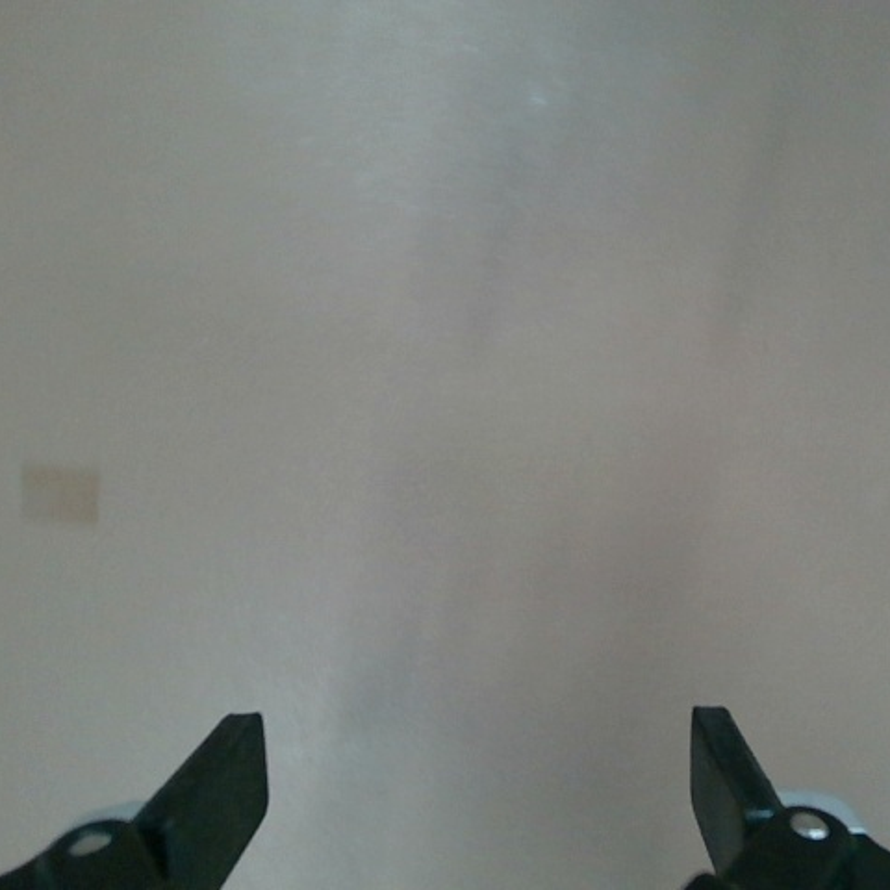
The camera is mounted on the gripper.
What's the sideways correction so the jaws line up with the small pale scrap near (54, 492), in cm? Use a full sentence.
The off-center distance of the small pale scrap near (54, 492) from the gripper centerline is 17.9 centimeters left.
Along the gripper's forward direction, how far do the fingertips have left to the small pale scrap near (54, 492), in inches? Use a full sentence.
Looking down the gripper's axis, the fingertips are behind the small pale scrap near (54, 492) by 4.8 inches.
